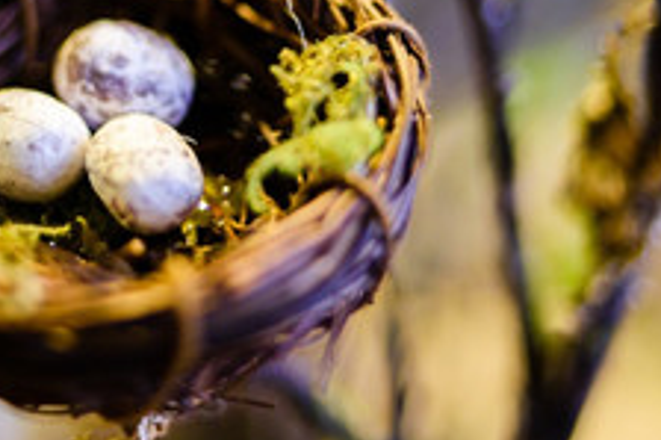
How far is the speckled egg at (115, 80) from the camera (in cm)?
43.8
